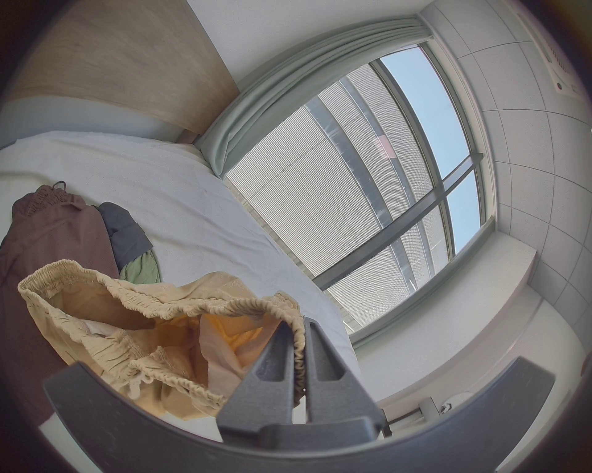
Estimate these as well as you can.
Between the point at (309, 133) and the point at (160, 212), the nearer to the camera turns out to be the point at (160, 212).
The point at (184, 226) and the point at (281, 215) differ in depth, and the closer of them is the point at (184, 226).
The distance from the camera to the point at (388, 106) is 100.1cm.
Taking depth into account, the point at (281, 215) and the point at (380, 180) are 92.8cm apart.
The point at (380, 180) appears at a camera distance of 126.7cm.
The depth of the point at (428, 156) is 116.5cm.
